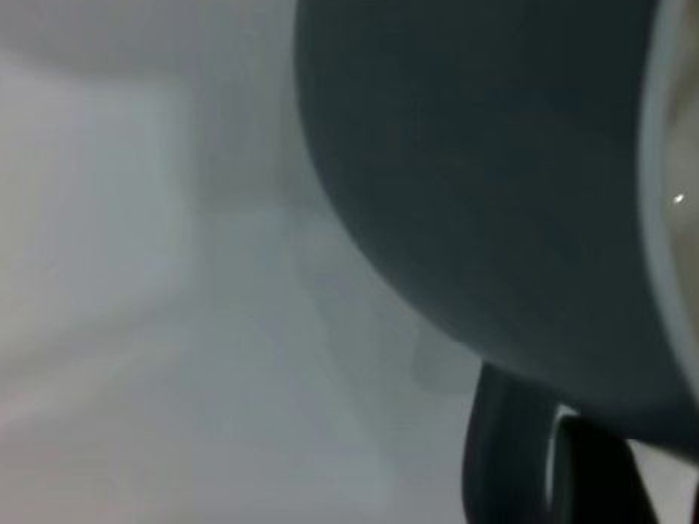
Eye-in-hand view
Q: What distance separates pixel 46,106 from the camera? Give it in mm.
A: Roughly 149 mm from the viewpoint.
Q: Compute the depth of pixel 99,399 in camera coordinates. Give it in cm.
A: Its depth is about 16.5 cm.
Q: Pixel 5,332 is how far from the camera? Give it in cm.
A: 15.7 cm.
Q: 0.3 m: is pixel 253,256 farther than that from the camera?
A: no
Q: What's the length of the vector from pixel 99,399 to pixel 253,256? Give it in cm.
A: Approximately 3.7 cm.
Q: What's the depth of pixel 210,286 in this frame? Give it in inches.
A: It's roughly 6.5 in from the lens.
